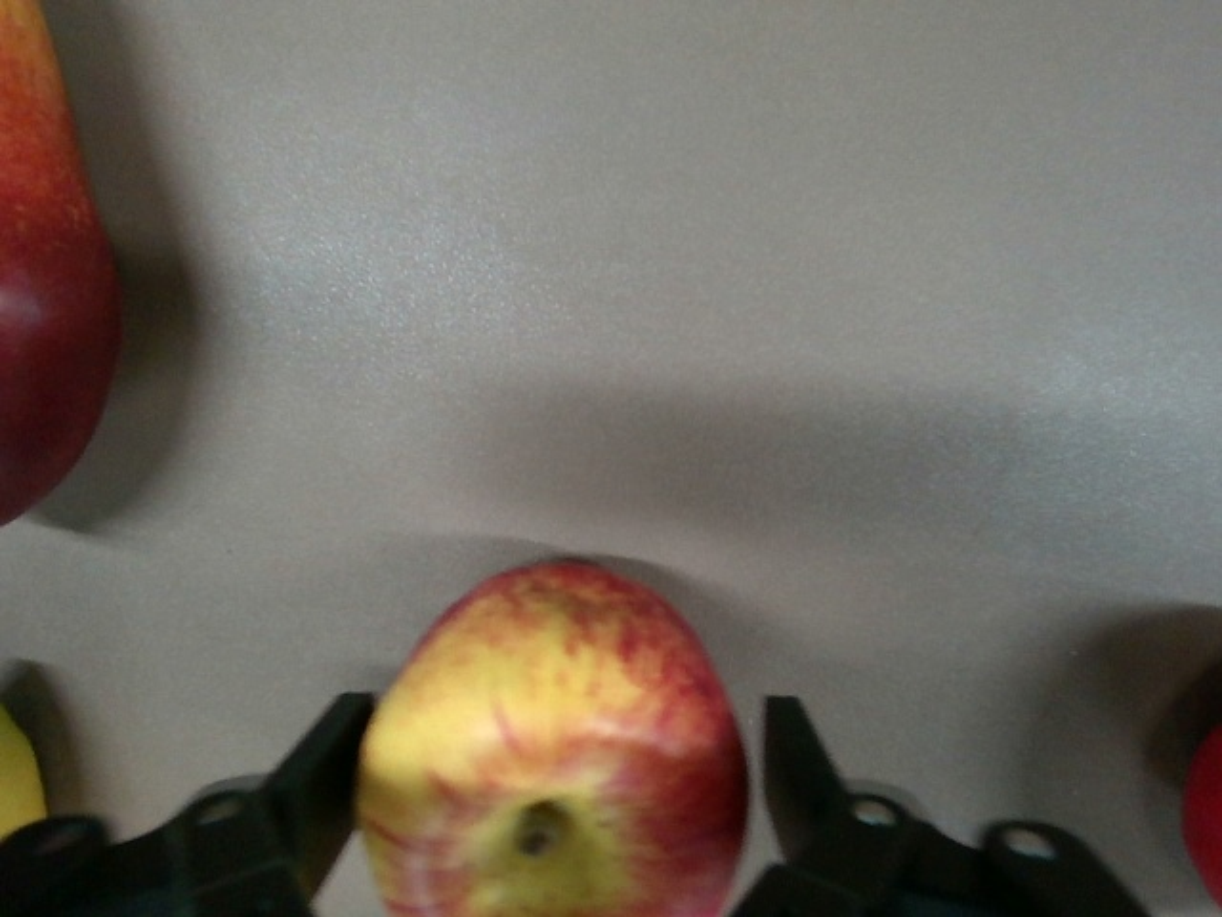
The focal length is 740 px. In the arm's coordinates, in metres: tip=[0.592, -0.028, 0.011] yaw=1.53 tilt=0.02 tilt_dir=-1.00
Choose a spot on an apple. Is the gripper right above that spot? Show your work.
Apple: pixel (556, 767)
Spot straight below the gripper: (570, 746)
Gap right in the picture ≈ 0.001 m
Gap up in the picture ≈ 0.020 m (as if seen from straight overhead; perspective puts the point's pixel below the landing spot)
Picture right, in the arm's axes = (cos(yaw), sin(yaw)) = (cos(1.53), sin(1.53)) = (0.041, 0.999)
Picture up, in the arm's axes = (-sin(yaw), cos(yaw)) = (-0.999, 0.041)
Move = gap right * picture right + gap up * picture up = 0.001 * (0.041, 0.999) + 0.020 * (-0.999, 0.041) = (-0.020, 0.002) m
Goal = tip + move = (0.592, -0.028) + (-0.020, 0.002) = (0.572, -0.026) m
Distance to move = sqrt((-0.020)^2 + 0.002^2) = 0.02010 m
Lined up (within 0.02 m)? 0.02010 >= 0.02, so no
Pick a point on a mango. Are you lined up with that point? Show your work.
Mango: pixel (39, 287)
Spot straight below the gripper: (570, 746)
Gap right in the picture ≈ -0.091 m
Gap up in the picture ≈ 0.099 m
Picture right, in the arm's axes = (cos(yaw), sin(yaw)) = (cos(1.53), sin(1.53)) = (0.041, 0.999)
Picture up, in the arm's axes = (-sin(yaw), cos(yaw)) = (-0.999, 0.041)
Move = gap right * picture right + gap up * picture up = -0.091 * (0.041, 0.999) + 0.099 * (-0.999, 0.041) = (-0.103, -0.087) m
Goal = tip + move = (0.592, -0.028) + (-0.103, -0.087) = (0.489, -0.115) m
Distance to move = sqrt((-0.103)^2 + (-0.087)^2) = 0.135 m
Lined up (within 0.02 m)? 0.135 >= 0.02, so no
